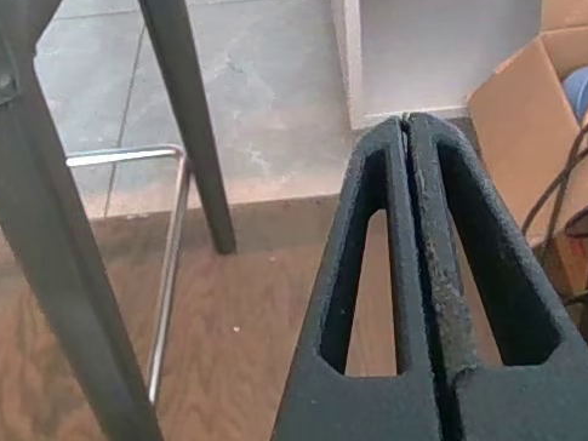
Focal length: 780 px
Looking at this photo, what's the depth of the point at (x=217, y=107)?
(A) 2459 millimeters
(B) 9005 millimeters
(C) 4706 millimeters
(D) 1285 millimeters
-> (D) 1285 millimeters
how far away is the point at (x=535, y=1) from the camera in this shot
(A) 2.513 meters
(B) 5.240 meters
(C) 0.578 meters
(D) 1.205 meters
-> (D) 1.205 meters
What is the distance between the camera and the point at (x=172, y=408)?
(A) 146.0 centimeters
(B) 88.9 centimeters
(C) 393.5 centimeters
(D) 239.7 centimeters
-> (B) 88.9 centimeters
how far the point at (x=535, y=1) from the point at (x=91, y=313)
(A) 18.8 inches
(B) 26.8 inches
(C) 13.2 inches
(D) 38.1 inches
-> (D) 38.1 inches
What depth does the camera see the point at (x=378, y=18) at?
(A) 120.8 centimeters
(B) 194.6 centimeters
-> (A) 120.8 centimeters
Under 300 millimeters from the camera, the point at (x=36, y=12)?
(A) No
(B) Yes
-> (A) No
